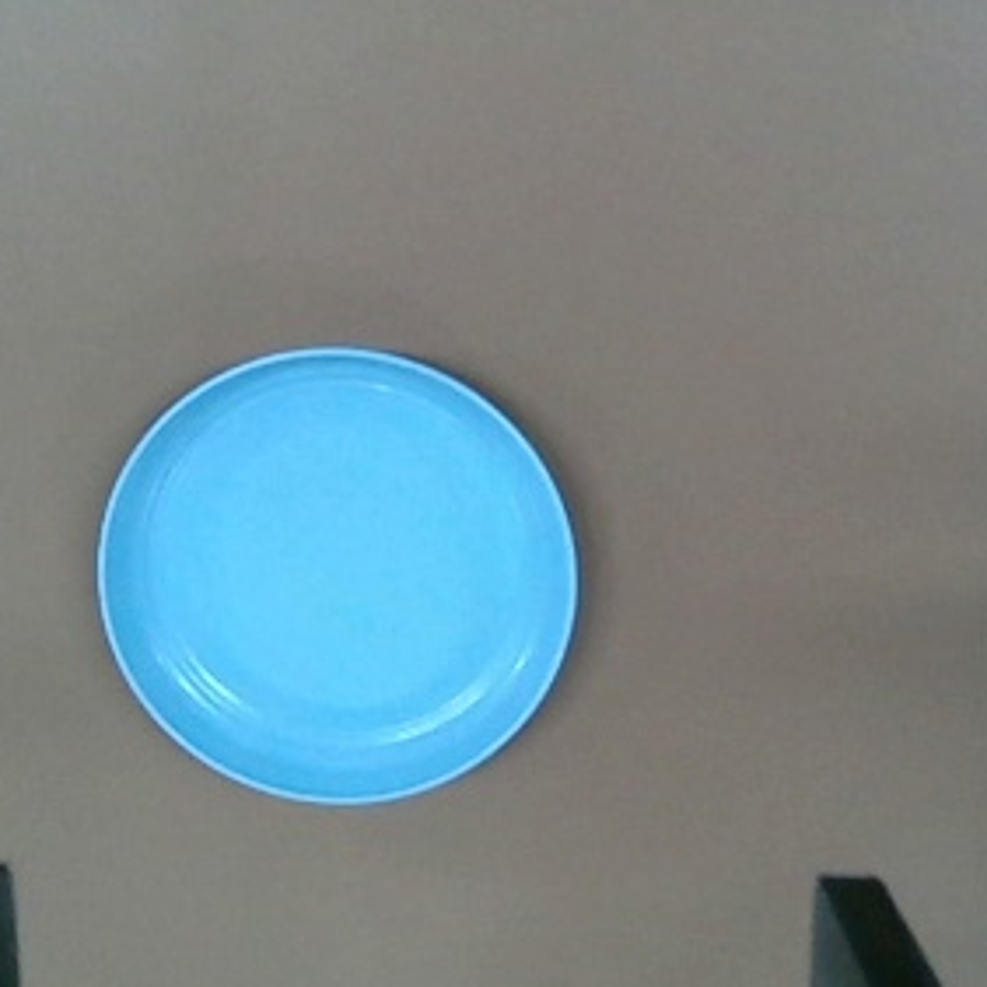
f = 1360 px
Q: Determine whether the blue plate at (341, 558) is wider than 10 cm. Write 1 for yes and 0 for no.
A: 1
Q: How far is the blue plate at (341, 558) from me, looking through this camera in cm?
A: 57.6 cm
